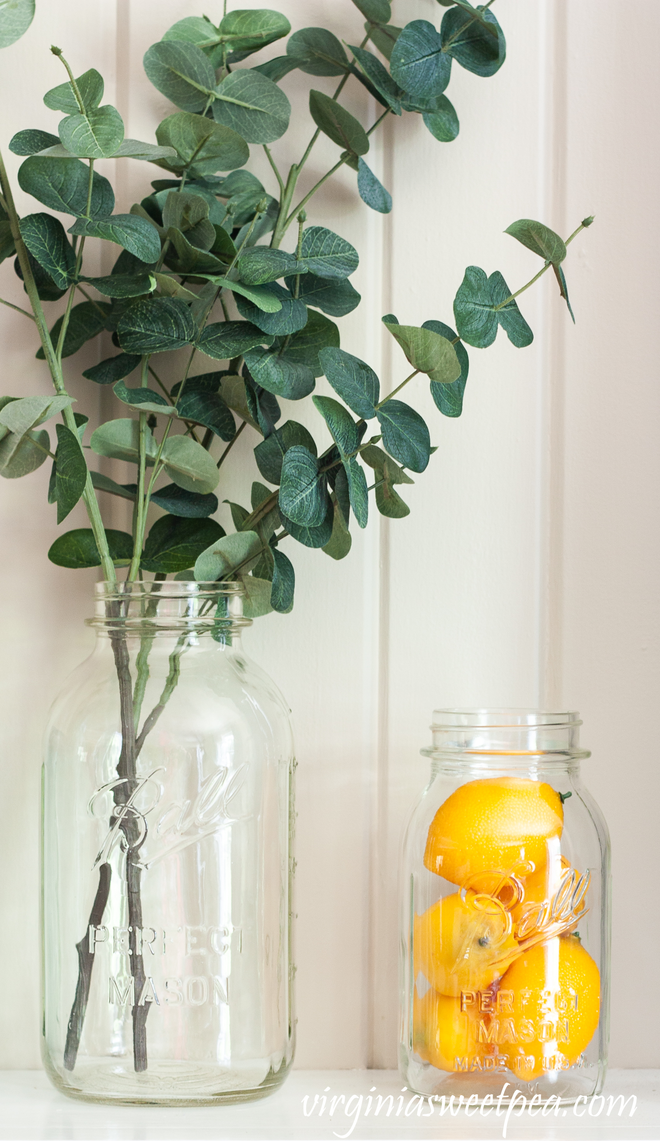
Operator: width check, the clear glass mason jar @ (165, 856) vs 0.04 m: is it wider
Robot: yep
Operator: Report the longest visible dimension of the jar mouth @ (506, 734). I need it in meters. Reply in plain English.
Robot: Somewhere around 0.067 m.
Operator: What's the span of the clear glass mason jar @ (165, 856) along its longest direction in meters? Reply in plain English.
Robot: Approximately 0.233 m.
